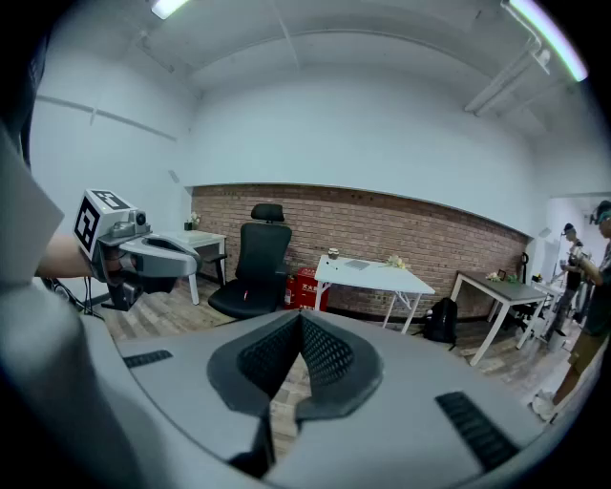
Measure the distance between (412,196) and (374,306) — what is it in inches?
50.20

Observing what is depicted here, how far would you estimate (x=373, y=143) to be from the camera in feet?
3.854

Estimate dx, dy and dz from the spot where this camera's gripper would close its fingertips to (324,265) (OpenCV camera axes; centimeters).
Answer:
(17.5, 14.4, 99.5)

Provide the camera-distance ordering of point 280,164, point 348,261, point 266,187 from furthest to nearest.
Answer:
point 266,187, point 280,164, point 348,261

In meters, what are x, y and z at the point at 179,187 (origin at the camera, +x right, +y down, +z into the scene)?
(-1.869, -0.810, 1.737)

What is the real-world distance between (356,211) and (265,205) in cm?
93.8

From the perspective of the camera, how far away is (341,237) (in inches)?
59.17

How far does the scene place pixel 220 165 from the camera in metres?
1.580

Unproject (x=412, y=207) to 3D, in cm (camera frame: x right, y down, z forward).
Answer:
(116.7, -34.9, 128.8)

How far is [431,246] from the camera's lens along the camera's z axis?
127.8cm

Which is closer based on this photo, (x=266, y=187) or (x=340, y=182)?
(x=340, y=182)

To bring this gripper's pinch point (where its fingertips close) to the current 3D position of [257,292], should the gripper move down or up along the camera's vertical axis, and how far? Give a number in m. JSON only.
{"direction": "down", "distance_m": 0.379}

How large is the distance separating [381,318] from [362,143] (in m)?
1.963

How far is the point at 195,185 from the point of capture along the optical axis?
68.67 inches

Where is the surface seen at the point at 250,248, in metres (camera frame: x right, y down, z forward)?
(-0.508, 0.079, 1.365)

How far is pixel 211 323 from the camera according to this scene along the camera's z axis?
1242mm

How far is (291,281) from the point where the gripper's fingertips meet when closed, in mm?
1499

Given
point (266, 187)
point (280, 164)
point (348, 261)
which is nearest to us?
point (348, 261)

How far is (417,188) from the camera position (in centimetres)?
113.7

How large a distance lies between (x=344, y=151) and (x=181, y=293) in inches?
103.60

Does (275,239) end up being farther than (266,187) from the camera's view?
No

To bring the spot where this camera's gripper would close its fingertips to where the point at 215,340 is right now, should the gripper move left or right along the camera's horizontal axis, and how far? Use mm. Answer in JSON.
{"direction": "left", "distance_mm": 35}

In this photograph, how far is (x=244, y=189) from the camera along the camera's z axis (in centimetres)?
169.5

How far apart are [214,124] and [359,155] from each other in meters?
2.010

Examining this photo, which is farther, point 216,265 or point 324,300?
point 324,300

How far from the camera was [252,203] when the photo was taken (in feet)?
5.564

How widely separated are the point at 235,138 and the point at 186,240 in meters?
1.341
